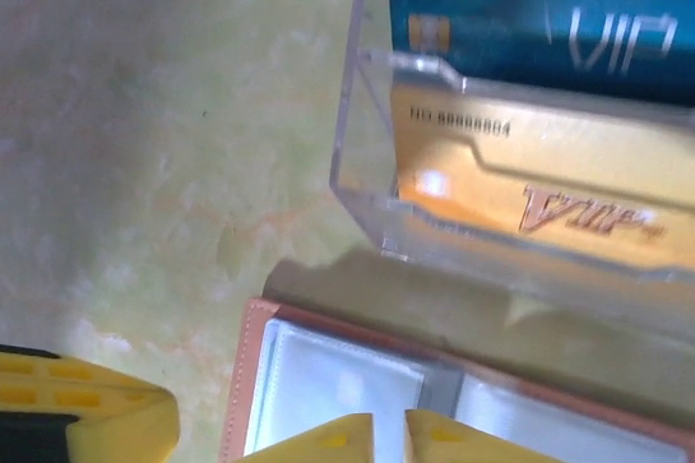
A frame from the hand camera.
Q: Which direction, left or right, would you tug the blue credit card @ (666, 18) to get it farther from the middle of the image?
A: right
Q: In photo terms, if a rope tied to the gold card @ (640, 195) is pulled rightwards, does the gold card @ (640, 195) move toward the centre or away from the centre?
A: away from the centre
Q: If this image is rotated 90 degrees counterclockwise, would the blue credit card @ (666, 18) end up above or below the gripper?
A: above
